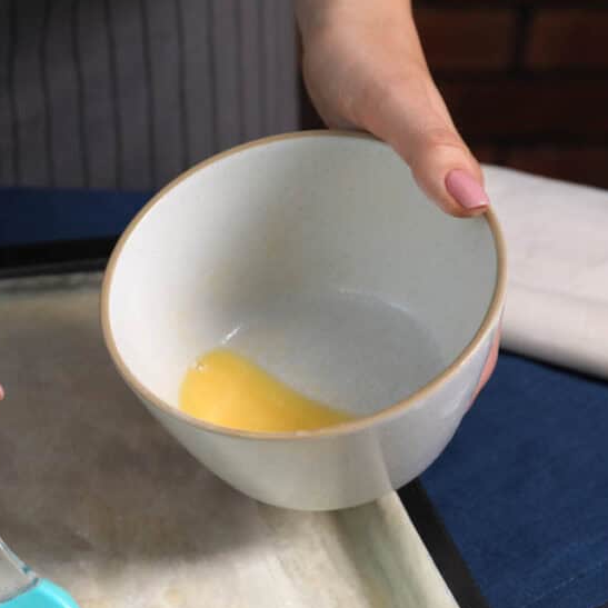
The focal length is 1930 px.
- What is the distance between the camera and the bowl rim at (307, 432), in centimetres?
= 60.9
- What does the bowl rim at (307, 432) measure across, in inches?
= 5.0
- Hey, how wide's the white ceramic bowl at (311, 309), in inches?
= 5.5
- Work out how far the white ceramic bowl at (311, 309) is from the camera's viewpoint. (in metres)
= 0.740
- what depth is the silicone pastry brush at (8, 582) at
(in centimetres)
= 66.6
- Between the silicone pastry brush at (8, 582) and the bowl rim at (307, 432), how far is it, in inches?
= 5.0
